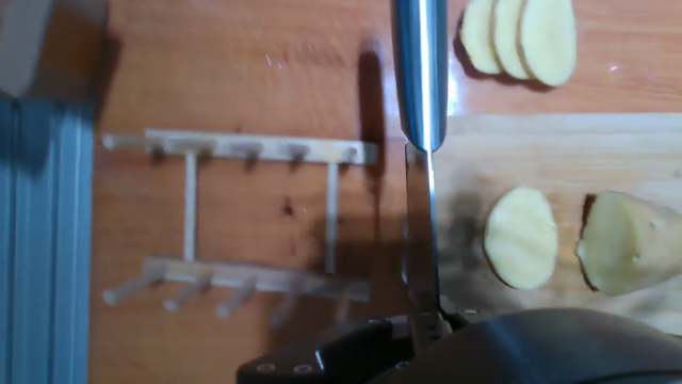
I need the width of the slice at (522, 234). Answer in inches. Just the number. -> 2.3
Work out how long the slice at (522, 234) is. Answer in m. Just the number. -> 0.087
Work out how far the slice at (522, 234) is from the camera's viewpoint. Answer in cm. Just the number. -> 41.8
